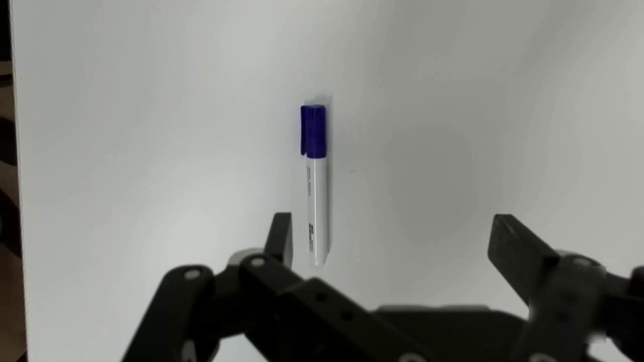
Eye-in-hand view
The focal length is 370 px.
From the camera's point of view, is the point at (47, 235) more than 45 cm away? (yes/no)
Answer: no
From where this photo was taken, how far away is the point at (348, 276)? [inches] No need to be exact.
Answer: approximately 13 in
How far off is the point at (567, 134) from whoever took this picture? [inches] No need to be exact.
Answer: approximately 11 in
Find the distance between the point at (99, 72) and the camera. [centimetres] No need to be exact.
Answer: approximately 27 cm
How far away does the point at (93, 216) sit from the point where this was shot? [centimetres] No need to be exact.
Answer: approximately 31 cm
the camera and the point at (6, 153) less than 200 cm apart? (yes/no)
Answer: yes
